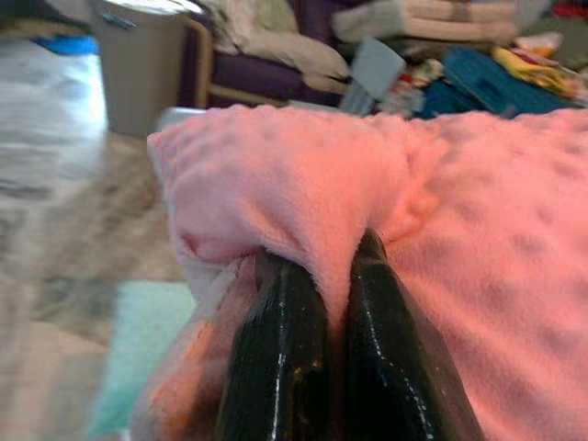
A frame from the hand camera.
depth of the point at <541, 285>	9 centimeters
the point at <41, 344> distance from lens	91 centimeters
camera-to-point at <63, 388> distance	86 centimeters
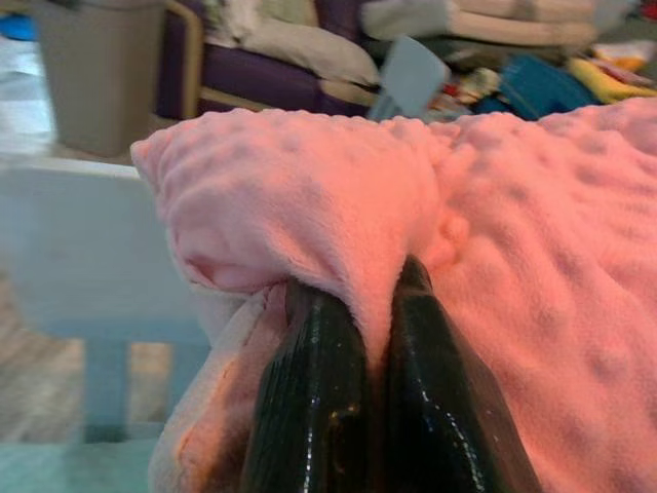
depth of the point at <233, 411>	8 centimeters
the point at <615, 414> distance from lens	8 centimeters
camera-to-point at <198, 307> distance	13 centimeters
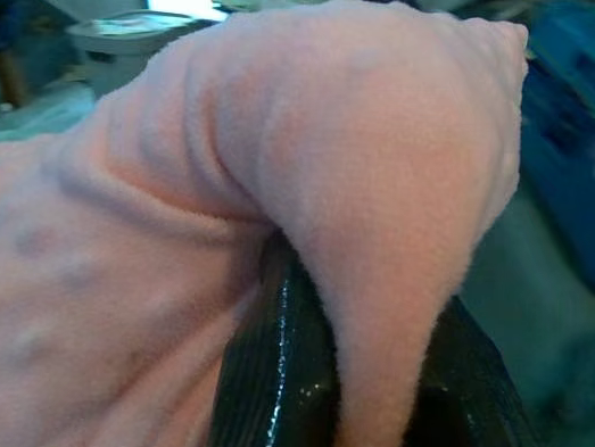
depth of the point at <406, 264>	6 centimeters
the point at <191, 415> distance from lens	9 centimeters
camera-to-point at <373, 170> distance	6 centimeters
